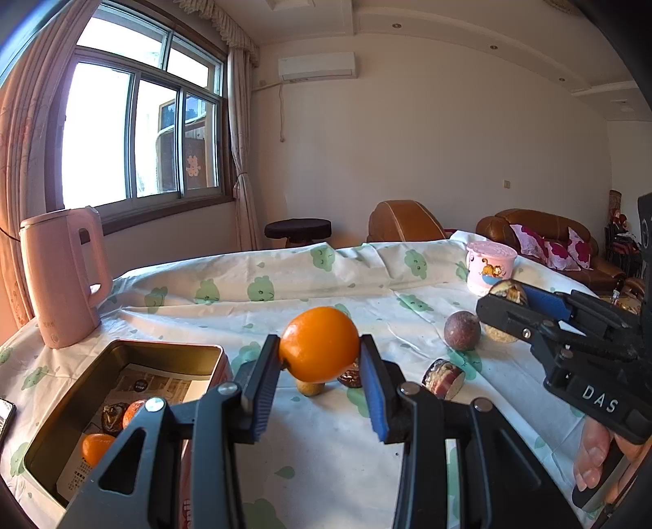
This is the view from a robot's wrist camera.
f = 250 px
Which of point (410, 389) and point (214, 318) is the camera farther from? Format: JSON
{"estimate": "point (214, 318)"}
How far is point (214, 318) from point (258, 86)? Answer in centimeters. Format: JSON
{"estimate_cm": 277.0}
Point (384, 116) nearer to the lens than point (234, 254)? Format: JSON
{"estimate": false}
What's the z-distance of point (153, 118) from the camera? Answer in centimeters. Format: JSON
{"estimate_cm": 115.3}
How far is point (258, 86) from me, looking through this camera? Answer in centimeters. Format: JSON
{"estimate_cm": 203.7}
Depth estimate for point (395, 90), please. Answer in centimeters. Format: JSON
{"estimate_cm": 190.7}
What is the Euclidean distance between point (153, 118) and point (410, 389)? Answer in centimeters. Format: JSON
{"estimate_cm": 195.0}
